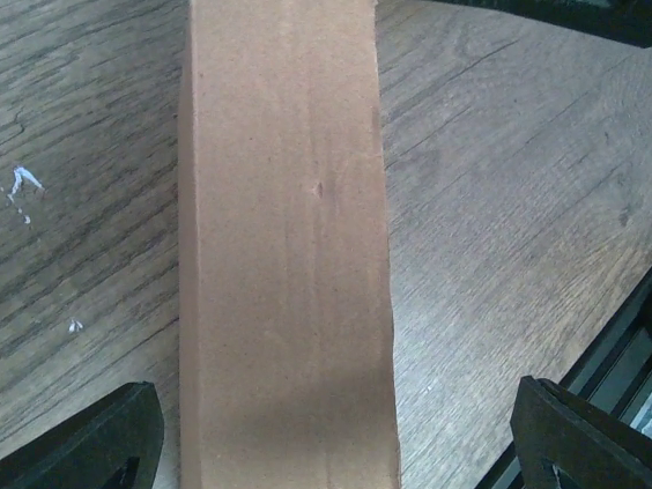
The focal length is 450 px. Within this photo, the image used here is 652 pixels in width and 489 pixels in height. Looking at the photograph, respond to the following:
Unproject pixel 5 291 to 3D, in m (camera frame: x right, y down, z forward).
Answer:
(-0.127, 0.019, 0.180)

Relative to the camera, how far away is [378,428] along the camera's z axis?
112 millimetres

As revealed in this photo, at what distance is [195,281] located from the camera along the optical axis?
0.403 ft

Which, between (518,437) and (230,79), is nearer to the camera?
(518,437)

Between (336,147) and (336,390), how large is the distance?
62 mm

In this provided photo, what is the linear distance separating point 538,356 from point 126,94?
0.895 feet

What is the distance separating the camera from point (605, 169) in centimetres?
32.0

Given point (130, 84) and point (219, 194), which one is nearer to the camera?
point (219, 194)

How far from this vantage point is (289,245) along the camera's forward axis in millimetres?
117

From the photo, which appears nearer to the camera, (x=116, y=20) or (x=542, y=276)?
(x=116, y=20)

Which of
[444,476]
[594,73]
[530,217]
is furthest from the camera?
[594,73]

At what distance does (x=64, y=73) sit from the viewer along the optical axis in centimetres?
19.5

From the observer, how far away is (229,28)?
12.4 centimetres

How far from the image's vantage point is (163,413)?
0.198 m

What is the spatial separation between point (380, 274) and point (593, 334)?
25.6cm

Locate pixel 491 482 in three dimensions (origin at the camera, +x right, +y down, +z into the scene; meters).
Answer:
(0.096, 0.138, 0.259)

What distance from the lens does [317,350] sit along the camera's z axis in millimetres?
114

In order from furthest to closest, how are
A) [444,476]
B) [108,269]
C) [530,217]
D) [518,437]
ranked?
[530,217] → [444,476] → [108,269] → [518,437]

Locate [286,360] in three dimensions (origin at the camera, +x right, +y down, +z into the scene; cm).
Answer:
(-1.0, 2.9, 11.5)

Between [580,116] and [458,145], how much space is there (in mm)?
114

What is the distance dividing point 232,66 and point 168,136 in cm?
9.8

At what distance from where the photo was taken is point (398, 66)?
0.851ft

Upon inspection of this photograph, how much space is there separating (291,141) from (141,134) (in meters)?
0.115
